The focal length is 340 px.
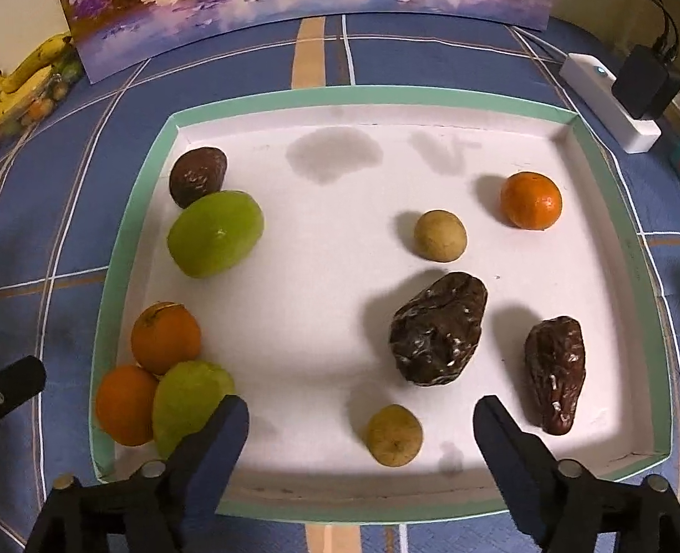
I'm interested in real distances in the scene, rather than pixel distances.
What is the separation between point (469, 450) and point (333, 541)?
0.252ft

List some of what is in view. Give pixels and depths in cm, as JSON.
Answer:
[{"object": "narrower wrinkled dark fruit", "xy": [556, 372], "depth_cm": 11.8}, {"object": "small yellow-green fruit", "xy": [394, 435], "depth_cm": 11.9}, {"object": "large wrinkled dark fruit", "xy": [438, 328], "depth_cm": 12.3}, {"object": "white power strip", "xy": [609, 99], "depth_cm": 20.1}, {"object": "green fruit", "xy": [215, 241], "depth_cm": 14.9}, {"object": "white tray", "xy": [138, 238], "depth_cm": 17.4}]

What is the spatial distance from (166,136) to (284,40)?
166 mm

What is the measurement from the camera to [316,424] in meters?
0.143

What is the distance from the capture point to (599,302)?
154mm

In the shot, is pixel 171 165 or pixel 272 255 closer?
pixel 272 255

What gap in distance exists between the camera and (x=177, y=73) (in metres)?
0.270

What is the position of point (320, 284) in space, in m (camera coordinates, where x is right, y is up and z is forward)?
(-0.010, -0.004, 0.169)

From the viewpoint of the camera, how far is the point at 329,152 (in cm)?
20.4

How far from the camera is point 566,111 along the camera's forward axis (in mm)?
179

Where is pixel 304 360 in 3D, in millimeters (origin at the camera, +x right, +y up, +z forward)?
(-17, -39, 155)

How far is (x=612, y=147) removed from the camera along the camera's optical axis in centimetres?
20.6

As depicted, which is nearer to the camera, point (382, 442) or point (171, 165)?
point (382, 442)

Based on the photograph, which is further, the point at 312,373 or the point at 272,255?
the point at 272,255

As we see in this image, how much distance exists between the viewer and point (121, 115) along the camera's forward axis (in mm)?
253

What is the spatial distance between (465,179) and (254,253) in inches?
5.08

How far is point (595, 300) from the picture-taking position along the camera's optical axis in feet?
0.507

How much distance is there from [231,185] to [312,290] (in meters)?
0.089
